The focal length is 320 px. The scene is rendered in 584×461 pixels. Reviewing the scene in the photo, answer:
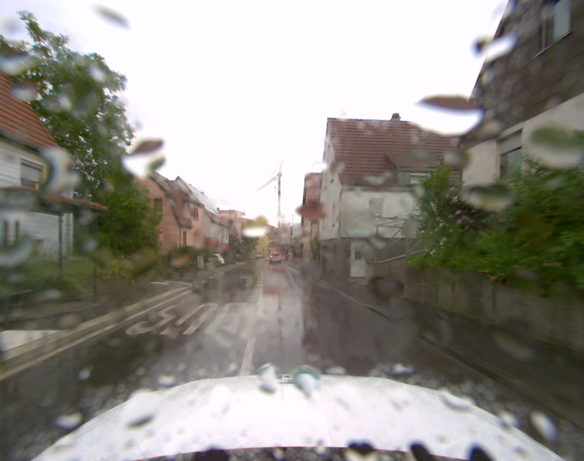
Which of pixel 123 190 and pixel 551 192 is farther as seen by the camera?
pixel 123 190

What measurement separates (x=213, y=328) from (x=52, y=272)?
583cm

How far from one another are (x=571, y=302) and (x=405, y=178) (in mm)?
14860

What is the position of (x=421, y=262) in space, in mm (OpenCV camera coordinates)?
(3531, 872, 8681)

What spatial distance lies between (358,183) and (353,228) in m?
2.50

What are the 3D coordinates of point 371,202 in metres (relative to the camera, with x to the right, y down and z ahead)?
(4.57, -1.53, 18.44)

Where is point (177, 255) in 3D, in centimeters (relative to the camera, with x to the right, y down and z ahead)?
(-965, 208, 2625)

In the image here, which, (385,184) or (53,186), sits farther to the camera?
(385,184)

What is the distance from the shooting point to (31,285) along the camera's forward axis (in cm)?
763

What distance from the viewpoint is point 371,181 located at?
18165 mm

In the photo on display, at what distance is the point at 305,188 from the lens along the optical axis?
123ft

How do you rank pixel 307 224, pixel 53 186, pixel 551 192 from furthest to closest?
1. pixel 307 224
2. pixel 53 186
3. pixel 551 192

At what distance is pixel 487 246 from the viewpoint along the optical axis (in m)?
6.65

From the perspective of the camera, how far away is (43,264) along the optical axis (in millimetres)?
9037

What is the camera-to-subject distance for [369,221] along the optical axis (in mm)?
16673

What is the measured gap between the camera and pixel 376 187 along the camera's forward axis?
18.1 m

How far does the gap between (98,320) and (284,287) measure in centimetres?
6487

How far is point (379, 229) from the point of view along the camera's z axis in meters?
18.2

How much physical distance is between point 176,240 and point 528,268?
2703 cm

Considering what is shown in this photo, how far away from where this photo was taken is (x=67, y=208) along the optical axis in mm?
7521

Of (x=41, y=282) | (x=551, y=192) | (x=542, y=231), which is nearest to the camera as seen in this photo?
(x=551, y=192)

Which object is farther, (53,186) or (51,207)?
(53,186)

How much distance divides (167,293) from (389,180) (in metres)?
13.4
